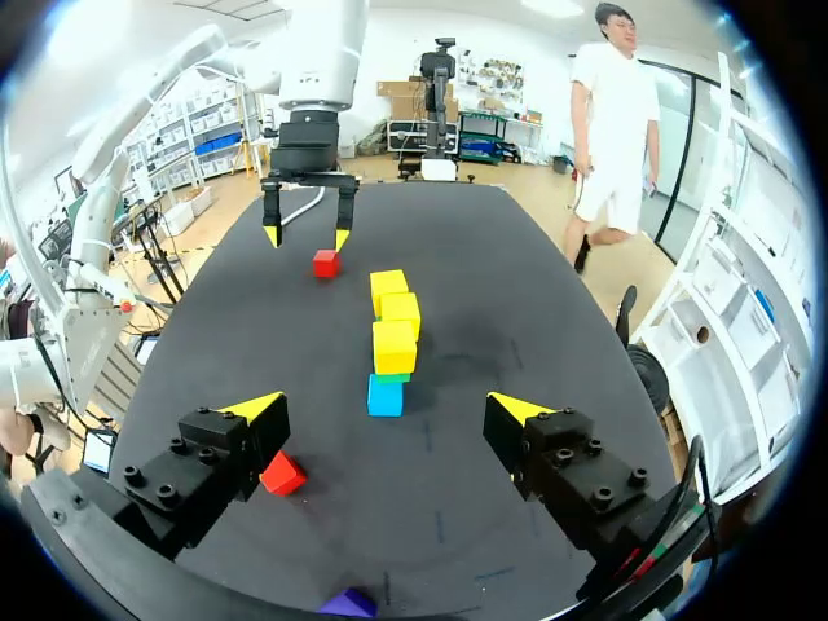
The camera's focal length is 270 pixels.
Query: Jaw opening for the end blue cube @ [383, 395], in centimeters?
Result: 3.0 centimeters
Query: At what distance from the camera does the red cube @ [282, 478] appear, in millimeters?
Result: 167 millimeters
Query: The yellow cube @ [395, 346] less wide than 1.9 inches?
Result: yes
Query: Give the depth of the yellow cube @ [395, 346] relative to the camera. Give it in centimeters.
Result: 19.3 centimeters
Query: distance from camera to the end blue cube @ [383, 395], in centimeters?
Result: 22.9 centimeters
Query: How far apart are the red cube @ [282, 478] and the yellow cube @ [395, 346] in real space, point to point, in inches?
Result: 5.5 inches
